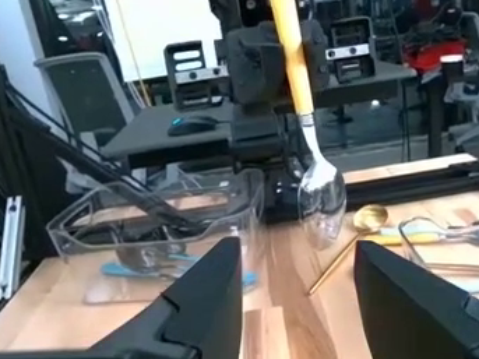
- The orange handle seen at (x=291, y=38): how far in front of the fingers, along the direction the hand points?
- About 0.252 meters.
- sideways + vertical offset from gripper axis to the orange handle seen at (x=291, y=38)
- Right 0.006 meters; up 0.034 meters.
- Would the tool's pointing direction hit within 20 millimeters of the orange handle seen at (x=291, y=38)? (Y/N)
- N.
